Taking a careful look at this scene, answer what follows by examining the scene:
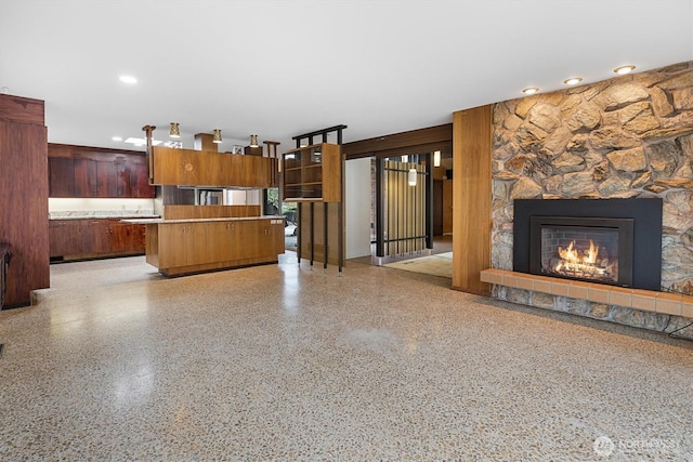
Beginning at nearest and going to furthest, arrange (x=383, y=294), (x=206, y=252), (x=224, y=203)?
(x=383, y=294) → (x=206, y=252) → (x=224, y=203)

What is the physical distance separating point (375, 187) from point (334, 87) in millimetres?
4447

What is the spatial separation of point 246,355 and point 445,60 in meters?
3.07

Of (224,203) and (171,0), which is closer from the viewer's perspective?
(171,0)

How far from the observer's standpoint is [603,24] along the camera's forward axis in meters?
2.54

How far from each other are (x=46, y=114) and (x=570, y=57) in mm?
6468

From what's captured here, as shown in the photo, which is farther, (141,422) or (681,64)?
(681,64)

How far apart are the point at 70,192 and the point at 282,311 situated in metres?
6.59

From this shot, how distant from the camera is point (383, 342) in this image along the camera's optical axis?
306cm

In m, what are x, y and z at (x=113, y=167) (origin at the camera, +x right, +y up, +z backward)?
(-5.33, 1.46, -8.05)

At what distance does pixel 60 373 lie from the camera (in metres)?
2.50

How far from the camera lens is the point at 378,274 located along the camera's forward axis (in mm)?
6105

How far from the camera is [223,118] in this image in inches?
210

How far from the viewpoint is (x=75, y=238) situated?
286 inches

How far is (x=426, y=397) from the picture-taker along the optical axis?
219 cm

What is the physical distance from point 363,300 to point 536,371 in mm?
2225

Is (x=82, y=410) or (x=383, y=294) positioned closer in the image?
(x=82, y=410)

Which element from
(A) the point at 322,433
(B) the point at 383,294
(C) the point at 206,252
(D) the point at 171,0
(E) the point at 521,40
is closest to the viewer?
(A) the point at 322,433

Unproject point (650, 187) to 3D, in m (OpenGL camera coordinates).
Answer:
(2.93, 0.42, -3.40)

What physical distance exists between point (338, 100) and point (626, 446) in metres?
4.09

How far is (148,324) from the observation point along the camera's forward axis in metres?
3.54

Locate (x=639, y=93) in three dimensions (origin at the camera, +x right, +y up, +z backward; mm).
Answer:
(2839, 1333, -3418)

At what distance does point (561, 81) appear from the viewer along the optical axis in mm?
3668
